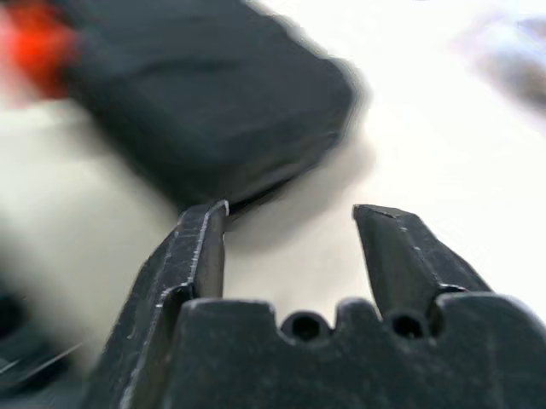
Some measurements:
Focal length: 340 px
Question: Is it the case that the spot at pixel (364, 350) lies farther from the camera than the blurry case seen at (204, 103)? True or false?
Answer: False.

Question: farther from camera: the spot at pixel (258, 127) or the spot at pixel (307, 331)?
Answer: I think the spot at pixel (258, 127).

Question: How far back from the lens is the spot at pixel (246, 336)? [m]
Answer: Maybe 0.055 metres.

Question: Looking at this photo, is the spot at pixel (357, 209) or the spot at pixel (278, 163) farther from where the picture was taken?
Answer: The spot at pixel (278, 163) is more distant.

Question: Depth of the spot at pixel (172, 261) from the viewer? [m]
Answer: That's 0.067 metres.

